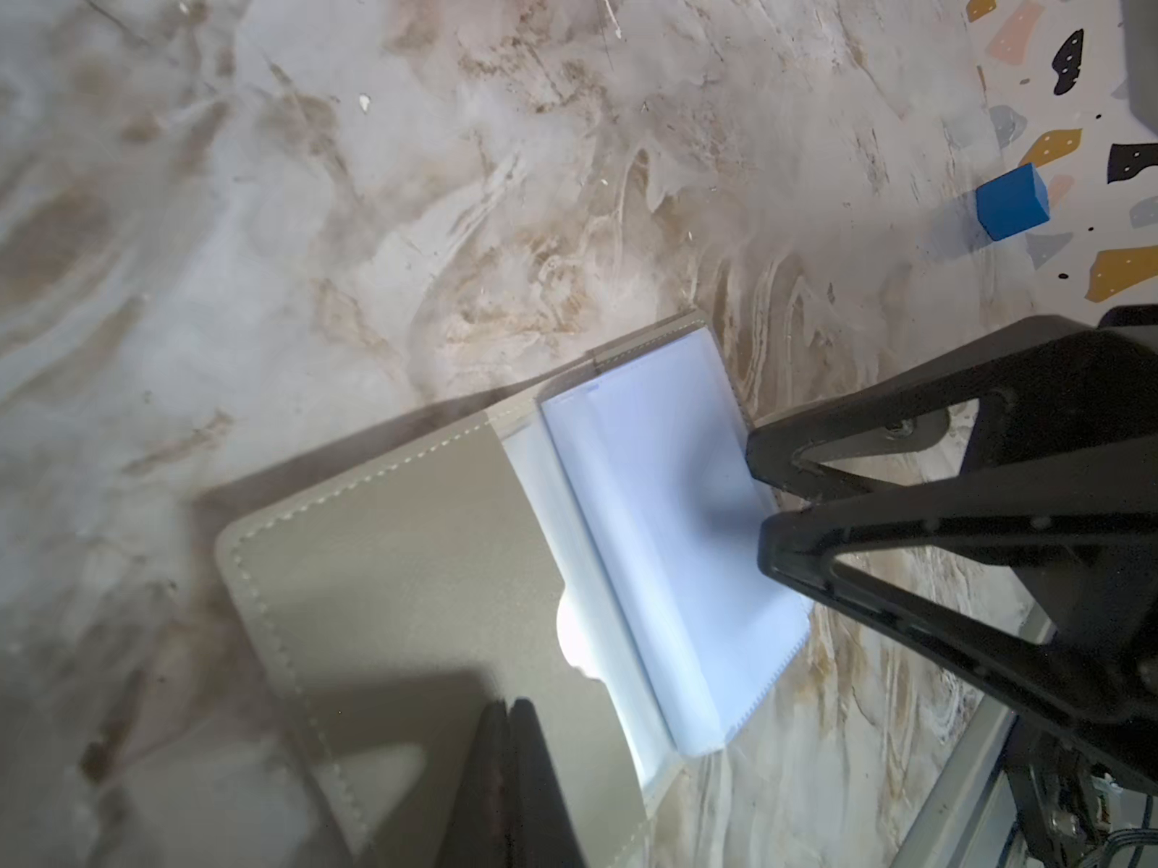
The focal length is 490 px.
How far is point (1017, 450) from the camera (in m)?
0.132
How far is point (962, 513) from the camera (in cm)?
9.7
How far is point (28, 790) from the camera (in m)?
0.072
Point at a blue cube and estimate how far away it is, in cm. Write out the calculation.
Location: (1015, 206)
Opposite edges: (999, 177), (1025, 230)
Size in pixels = sqrt((1025 - 999)^2 + (230 - 177)^2) = 59 px
Real size ≈ 4.0 cm
Distance = focal length * real size / size in pixels = 490 * 4.0 / 59 = 33.2 cm
